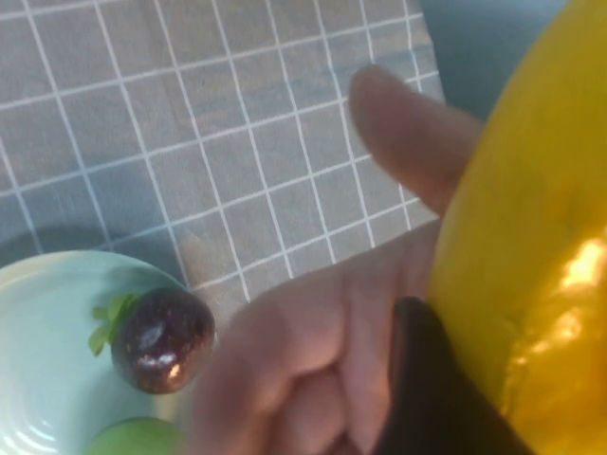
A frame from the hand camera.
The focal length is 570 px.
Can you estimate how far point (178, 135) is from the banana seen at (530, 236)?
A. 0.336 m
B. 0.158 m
A
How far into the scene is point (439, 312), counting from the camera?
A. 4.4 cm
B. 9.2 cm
B
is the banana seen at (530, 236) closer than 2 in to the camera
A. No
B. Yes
A
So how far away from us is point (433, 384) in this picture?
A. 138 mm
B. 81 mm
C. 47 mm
B
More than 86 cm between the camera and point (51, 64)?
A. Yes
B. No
B
